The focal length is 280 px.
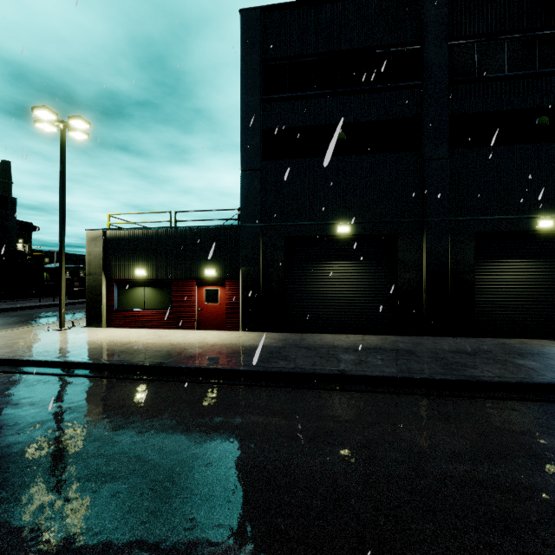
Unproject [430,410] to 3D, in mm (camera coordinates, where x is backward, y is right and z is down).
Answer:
(-5602, 3090, 2687)

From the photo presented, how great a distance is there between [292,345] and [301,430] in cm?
519

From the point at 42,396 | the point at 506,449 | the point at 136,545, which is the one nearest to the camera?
the point at 136,545

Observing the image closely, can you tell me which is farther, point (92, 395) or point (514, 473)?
point (92, 395)

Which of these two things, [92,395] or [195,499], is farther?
[92,395]

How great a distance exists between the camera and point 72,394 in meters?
6.44

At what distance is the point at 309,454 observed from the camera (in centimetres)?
419

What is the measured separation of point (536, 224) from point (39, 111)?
21670 mm

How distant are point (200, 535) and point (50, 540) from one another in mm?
1508

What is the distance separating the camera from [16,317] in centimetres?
1956

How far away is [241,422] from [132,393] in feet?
9.98

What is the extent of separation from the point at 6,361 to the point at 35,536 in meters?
7.87

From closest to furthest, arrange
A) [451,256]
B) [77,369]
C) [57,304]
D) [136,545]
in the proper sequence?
[136,545] < [77,369] < [451,256] < [57,304]

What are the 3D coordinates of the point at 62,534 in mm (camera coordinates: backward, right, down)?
(-2885, -2231, 2673)

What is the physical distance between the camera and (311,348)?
9.66 meters

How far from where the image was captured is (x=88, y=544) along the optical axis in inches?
109

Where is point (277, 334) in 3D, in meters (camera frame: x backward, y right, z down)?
(-12.13, -0.02, 2.48)

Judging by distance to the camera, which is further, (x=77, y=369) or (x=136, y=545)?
(x=77, y=369)

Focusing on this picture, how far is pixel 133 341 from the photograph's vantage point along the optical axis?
1080 centimetres

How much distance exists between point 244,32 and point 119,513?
17087 millimetres

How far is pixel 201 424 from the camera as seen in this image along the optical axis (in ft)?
16.7

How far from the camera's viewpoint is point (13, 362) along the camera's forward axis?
8312 millimetres

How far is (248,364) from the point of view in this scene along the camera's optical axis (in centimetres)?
779
